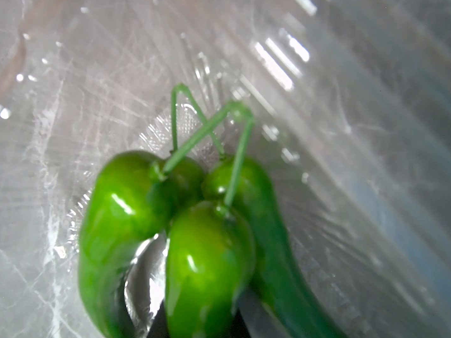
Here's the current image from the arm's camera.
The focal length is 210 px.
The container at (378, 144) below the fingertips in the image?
No.
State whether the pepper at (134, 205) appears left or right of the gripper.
Left, that's it.
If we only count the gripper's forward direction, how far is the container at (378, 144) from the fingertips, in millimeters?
The container at (378, 144): 18 millimeters.
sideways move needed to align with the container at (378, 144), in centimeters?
That's 7.1 centimeters right.
